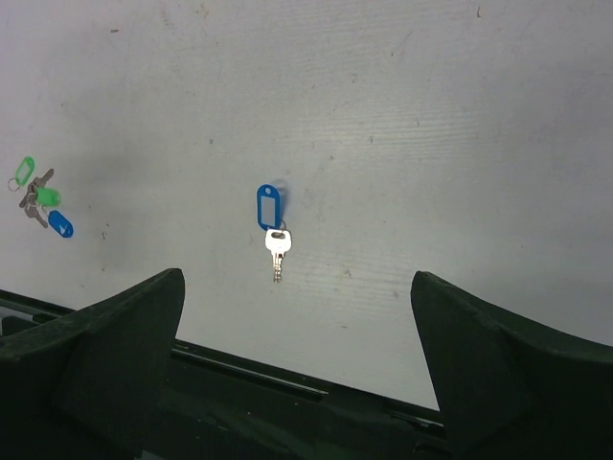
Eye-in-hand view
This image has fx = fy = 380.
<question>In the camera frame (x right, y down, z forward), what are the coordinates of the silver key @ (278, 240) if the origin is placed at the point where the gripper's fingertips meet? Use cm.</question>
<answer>-2.2, -0.8, 20.9</answer>
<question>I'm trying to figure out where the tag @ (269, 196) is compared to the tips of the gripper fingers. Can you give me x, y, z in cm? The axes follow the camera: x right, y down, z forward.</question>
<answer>-2.9, -4.8, 19.5</answer>
